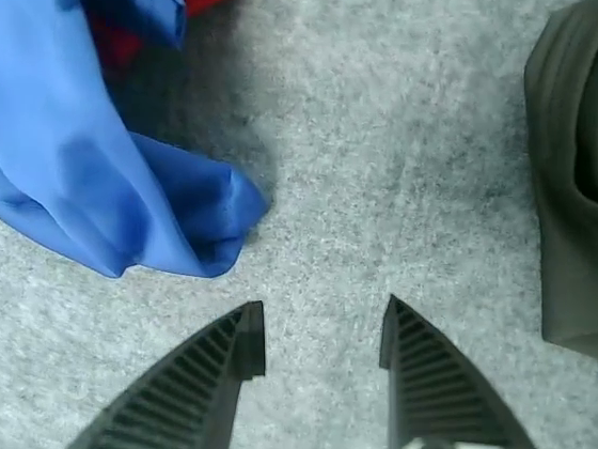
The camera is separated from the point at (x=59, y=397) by 26 centimeters.
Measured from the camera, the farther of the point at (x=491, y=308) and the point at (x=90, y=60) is the point at (x=491, y=308).
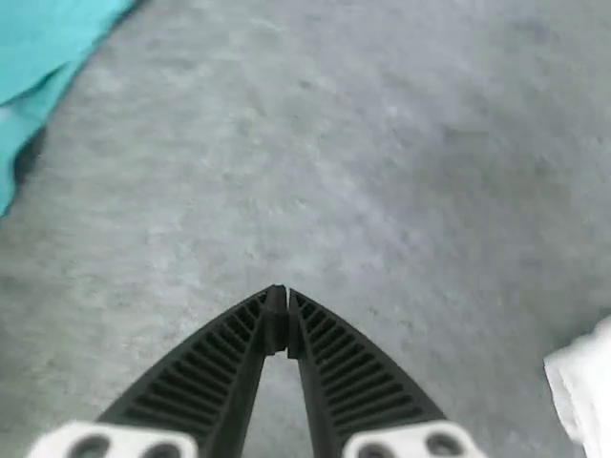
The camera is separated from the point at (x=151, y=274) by 23 centimeters.
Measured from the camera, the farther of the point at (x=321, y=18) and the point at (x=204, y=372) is the point at (x=321, y=18).
